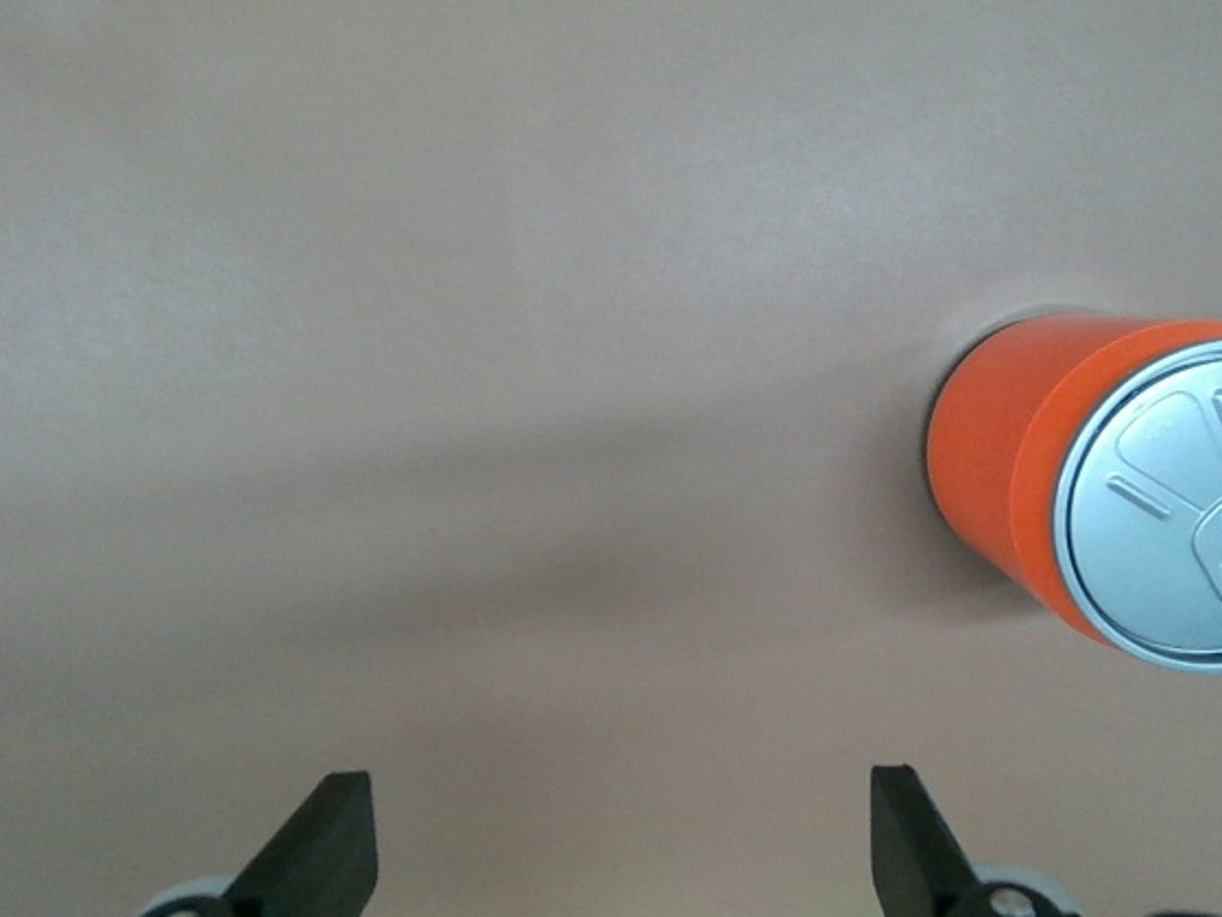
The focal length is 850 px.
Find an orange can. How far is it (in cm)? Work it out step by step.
Pixel: (1166, 474)
Edge pixels: (1149, 319), (1149, 660)
Size in pixels = 660 - 319 = 341 px
True size ≈ 17.0 cm
Depth = focal length × true size / size in pixels = 850 × 17.0 / 341 = 42.4 cm
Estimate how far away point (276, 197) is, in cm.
58.0
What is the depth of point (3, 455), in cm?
62.1
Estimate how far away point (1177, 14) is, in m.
0.542
